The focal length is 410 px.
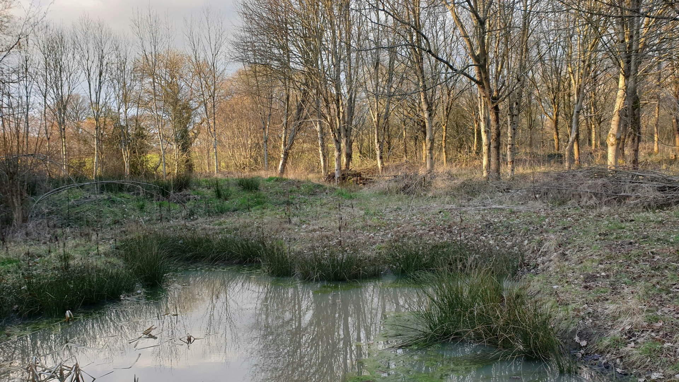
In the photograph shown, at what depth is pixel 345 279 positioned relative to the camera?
6.80m

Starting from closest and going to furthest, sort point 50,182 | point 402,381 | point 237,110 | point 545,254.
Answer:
point 402,381 < point 545,254 < point 50,182 < point 237,110

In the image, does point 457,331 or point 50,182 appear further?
point 50,182

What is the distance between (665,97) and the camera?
14773 mm

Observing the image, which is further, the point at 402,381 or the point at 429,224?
the point at 429,224

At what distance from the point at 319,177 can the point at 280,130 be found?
8.92 m

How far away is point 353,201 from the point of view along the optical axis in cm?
1339

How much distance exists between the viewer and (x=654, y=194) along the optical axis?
330 inches

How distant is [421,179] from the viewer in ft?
46.5

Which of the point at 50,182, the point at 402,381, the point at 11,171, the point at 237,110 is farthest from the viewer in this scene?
the point at 237,110

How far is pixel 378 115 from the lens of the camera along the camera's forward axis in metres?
19.1

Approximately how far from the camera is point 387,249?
746cm

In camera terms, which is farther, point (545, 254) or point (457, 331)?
point (545, 254)

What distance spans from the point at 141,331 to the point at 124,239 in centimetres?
413

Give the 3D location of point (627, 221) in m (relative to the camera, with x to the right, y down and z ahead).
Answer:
(5.28, 0.55, 7.42)

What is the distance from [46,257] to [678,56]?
12848 mm

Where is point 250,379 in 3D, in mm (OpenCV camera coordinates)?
(-857, 1815, 3904)

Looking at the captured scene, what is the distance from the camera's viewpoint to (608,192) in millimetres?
9016

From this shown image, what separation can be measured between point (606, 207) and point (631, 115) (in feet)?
14.8

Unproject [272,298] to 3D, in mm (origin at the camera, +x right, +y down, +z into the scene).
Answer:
(-1035, 1663, 6258)

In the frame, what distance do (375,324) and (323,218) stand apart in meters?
5.36

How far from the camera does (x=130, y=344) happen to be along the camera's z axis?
4676 millimetres

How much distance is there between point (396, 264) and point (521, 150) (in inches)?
1016
